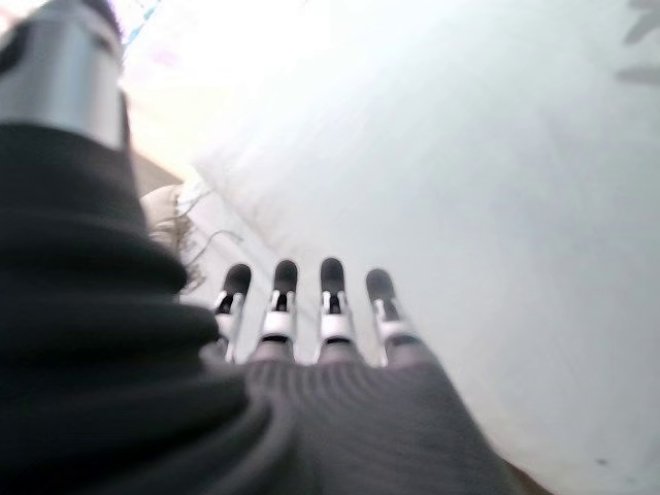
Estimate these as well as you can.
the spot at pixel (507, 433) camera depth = 25.6 cm.
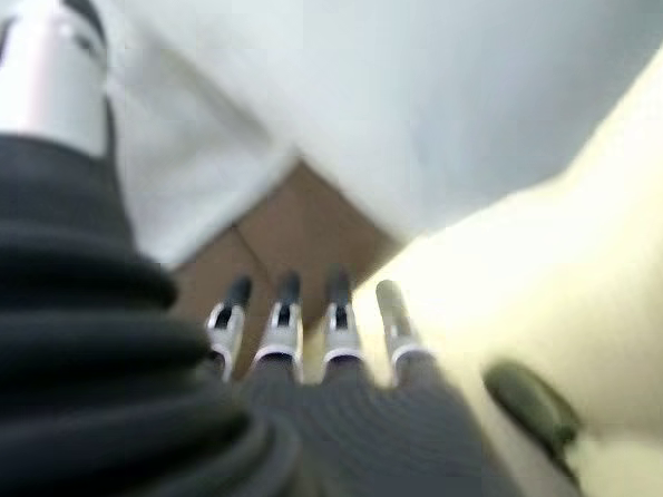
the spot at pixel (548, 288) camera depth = 41.9 cm.
